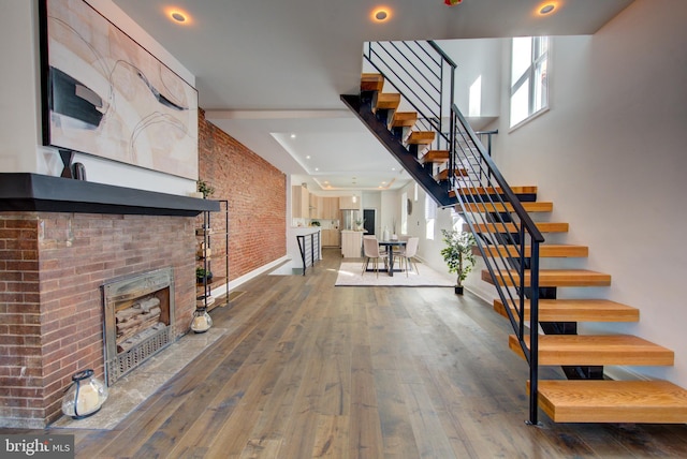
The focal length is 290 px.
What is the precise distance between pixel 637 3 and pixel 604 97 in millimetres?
594

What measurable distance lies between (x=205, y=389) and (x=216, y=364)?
37 centimetres

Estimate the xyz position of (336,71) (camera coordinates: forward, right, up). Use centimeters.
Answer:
(284, -7, 158)

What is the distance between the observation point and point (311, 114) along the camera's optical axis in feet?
12.6

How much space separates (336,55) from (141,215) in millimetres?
2163

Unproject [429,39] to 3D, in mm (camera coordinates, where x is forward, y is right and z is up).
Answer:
(2342, 709, 1563)

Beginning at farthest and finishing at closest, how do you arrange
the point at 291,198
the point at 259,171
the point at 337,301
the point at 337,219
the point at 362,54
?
the point at 337,219 → the point at 291,198 → the point at 259,171 → the point at 337,301 → the point at 362,54

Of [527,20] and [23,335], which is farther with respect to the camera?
[527,20]

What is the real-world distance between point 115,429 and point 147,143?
196cm

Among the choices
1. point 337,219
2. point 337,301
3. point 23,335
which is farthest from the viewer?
point 337,219

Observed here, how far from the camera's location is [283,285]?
16.9 ft

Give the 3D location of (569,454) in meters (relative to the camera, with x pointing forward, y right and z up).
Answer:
(1.47, 1.17, -1.16)

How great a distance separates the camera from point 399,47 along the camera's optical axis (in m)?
4.33

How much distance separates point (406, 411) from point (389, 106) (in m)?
3.12

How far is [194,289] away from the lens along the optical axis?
316cm

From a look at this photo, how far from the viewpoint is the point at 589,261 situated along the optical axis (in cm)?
240

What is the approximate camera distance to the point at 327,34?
2.27m

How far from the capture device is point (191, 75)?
9.59 feet

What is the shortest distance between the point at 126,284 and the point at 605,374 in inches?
147

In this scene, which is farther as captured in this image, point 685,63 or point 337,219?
point 337,219

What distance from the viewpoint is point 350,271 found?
6656 mm

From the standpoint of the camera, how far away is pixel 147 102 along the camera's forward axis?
2.29 meters
